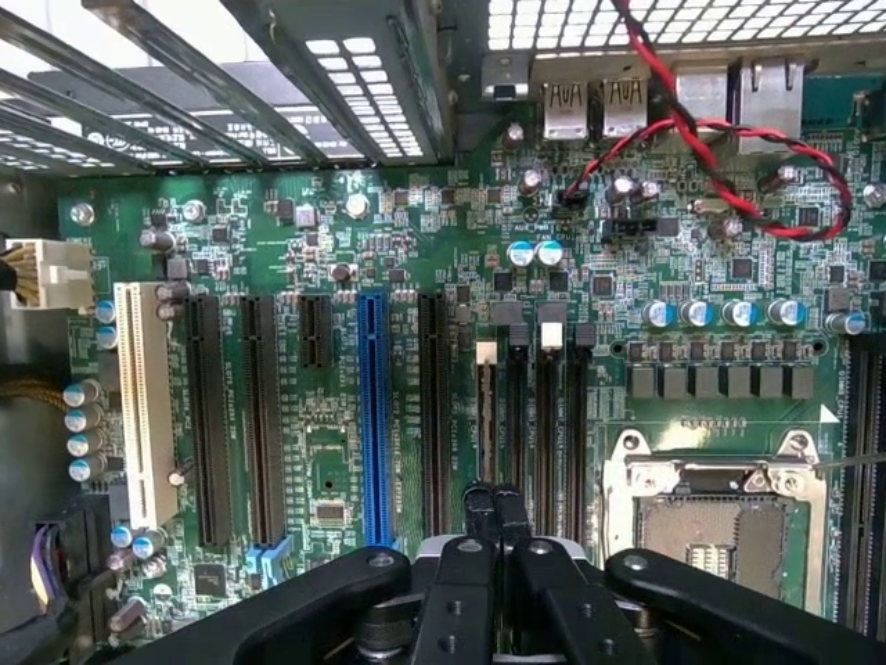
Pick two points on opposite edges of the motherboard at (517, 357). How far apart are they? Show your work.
Actual span ≈ 27.8 cm
Edge pixels: (72, 372), (877, 346)
Span in pixels = √((877 - 72)² + (372 - 346)²) = 805 px
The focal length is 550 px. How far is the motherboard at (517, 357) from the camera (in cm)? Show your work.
Depth = focal length · actual span / span in pixels = 550 · 27.8 / 805 = 19.0 cm
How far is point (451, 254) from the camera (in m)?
0.187
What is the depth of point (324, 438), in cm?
19.6
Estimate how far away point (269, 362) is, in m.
0.191
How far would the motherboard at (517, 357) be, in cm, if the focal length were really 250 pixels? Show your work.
Depth = focal length · actual span / span in pixels = 250 · 27.8 / 805 = 8.6 cm
